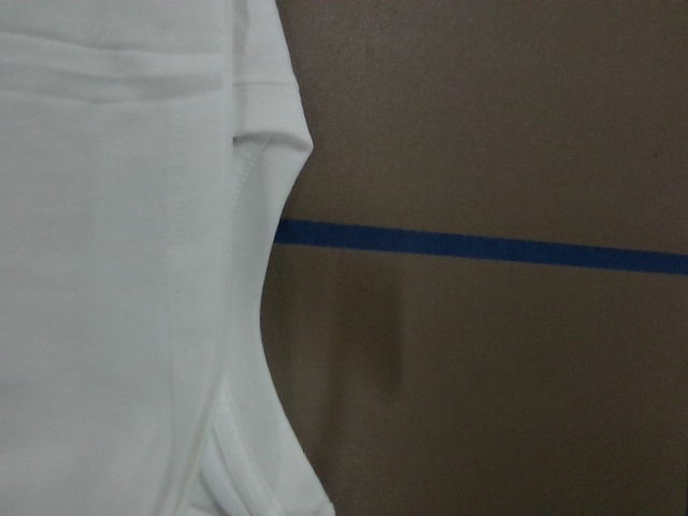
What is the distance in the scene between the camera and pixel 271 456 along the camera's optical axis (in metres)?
0.188

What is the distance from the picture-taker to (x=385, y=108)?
0.204 metres

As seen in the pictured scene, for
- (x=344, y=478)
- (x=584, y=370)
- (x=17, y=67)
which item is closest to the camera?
(x=17, y=67)

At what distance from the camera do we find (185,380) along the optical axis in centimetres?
17.9

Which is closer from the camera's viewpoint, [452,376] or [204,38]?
[204,38]

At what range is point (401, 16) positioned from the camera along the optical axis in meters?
0.207

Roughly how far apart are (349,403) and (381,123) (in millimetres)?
114

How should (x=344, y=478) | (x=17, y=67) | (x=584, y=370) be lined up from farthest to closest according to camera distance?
(x=584, y=370), (x=344, y=478), (x=17, y=67)

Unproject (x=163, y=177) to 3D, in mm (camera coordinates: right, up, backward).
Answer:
(-65, 28, -178)

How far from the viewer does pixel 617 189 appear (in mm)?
233

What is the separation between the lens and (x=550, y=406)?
0.729ft

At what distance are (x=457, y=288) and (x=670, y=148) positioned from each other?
5.21 inches

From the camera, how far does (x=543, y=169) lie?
0.223 meters

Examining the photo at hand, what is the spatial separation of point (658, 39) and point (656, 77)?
19 millimetres

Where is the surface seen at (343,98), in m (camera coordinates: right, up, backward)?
(-0.001, 0.064, -0.200)

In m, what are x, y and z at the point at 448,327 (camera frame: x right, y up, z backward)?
(0.044, -0.030, -0.210)

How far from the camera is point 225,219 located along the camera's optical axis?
18.4cm

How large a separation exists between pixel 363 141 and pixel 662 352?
176 millimetres

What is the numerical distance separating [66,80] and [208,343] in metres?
0.103

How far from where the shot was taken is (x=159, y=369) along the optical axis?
0.177 meters

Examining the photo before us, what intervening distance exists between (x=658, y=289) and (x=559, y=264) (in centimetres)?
5.7

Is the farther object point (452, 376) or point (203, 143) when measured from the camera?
point (452, 376)
